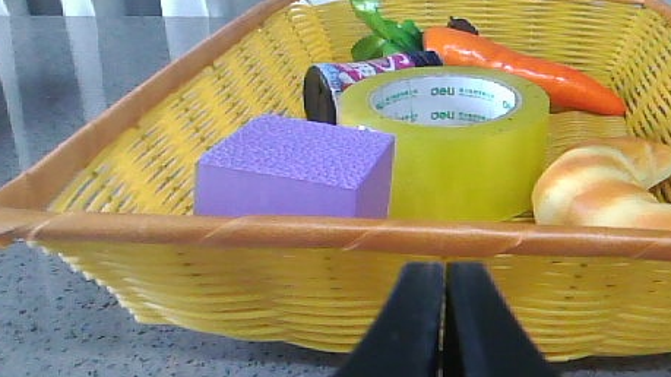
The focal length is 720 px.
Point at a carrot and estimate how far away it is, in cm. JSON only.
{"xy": [572, 89], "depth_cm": 46.5}
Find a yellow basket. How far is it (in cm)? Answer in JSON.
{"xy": [107, 200], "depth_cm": 28.2}
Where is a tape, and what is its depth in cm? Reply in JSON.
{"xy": [468, 127], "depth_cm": 33.7}
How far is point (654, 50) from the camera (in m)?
0.487
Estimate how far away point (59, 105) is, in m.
0.526
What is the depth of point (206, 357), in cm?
28.4
